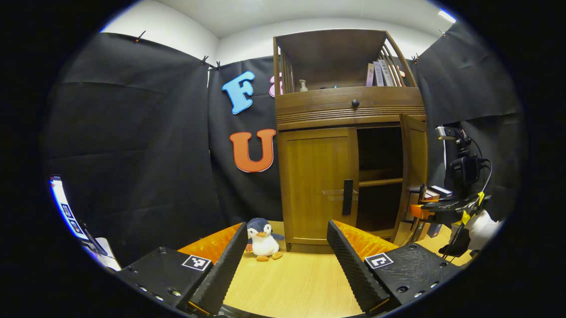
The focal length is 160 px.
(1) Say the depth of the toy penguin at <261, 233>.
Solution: Roughly 530 millimetres
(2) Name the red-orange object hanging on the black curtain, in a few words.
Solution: A letter U
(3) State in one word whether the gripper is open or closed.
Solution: Open
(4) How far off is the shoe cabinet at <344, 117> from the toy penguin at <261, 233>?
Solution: Roughly 539 millimetres
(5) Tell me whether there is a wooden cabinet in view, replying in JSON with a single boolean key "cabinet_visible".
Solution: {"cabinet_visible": true}
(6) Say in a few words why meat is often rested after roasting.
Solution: To keep it juicy
